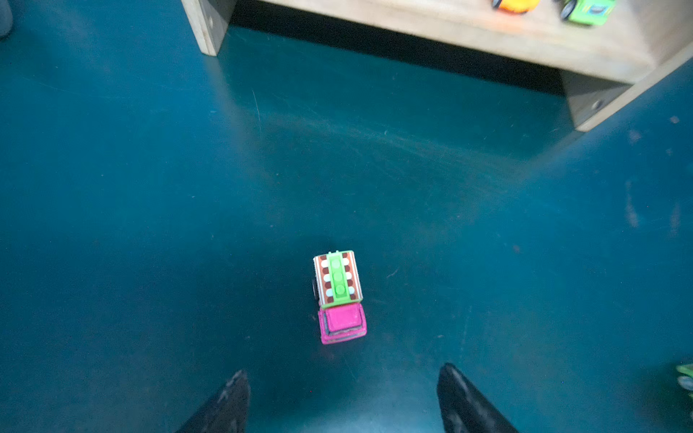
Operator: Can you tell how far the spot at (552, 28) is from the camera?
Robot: Its depth is about 19.4 cm.
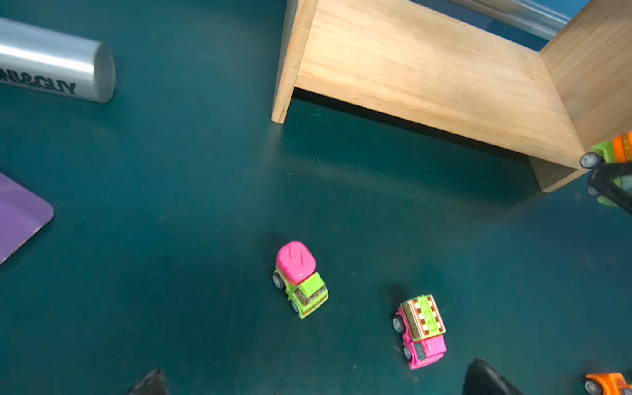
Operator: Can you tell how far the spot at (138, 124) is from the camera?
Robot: Its depth is about 26.9 cm.
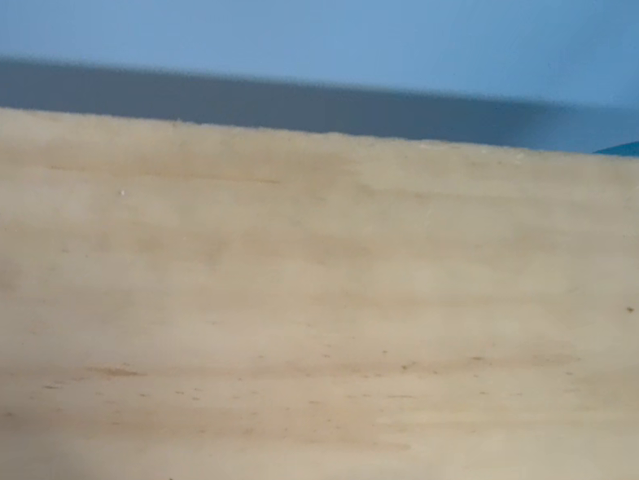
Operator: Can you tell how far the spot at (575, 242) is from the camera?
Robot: Its depth is about 20.1 cm.
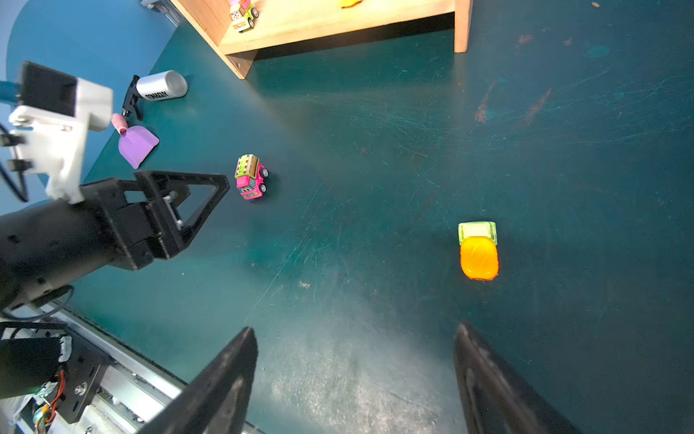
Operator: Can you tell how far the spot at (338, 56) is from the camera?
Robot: Its depth is about 39.1 cm.
